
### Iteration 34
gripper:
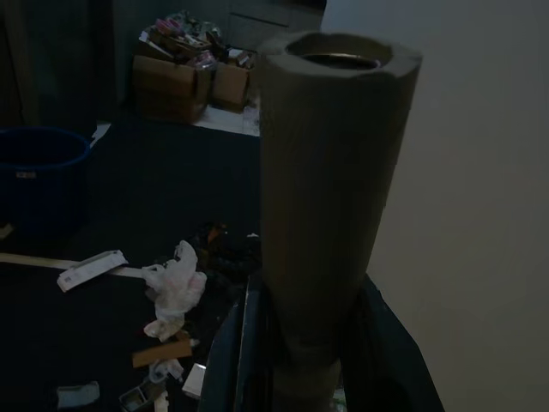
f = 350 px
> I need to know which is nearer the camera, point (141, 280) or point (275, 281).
point (275, 281)

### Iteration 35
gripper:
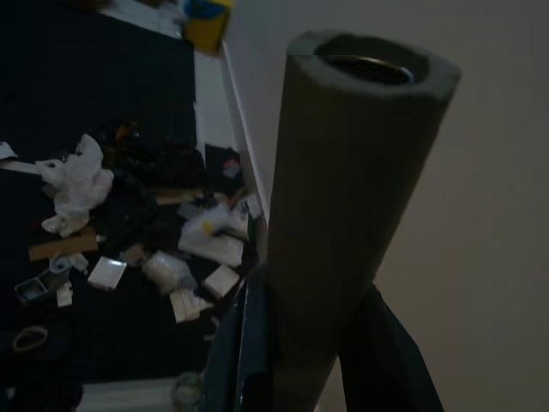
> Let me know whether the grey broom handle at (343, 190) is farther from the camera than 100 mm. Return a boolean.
False
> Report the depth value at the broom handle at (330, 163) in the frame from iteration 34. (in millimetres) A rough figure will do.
58
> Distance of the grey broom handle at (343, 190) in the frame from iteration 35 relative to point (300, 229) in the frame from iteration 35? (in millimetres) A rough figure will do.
11
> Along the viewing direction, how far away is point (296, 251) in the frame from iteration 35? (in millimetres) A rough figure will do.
67
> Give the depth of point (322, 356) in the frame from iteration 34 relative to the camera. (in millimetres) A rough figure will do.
86
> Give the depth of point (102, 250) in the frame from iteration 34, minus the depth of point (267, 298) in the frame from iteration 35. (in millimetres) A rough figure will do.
811
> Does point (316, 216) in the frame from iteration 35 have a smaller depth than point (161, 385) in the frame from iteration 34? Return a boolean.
True
